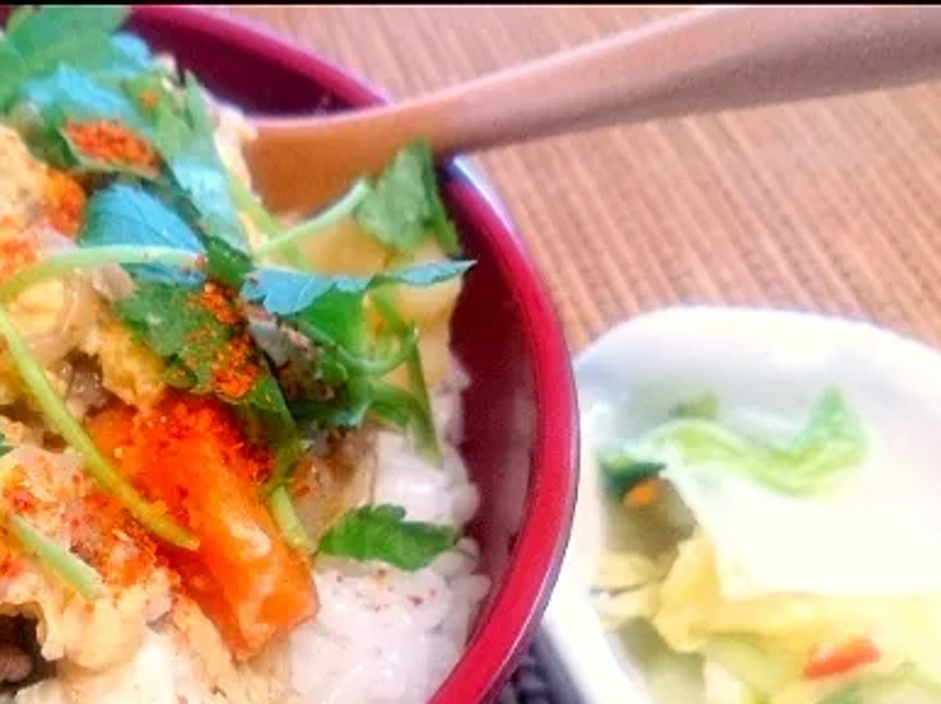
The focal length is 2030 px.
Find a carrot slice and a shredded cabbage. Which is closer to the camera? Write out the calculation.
Carrot slice: at (215, 515), depth ≈ 24.4 cm
Shredded cabbage: at (795, 646), depth ≈ 28.4 cm
Comparison: 24.4 < 28.4
Closer to the camera: carrot slice
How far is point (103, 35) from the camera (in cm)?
29.6
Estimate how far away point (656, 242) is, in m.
0.348
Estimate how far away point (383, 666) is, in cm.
26.9
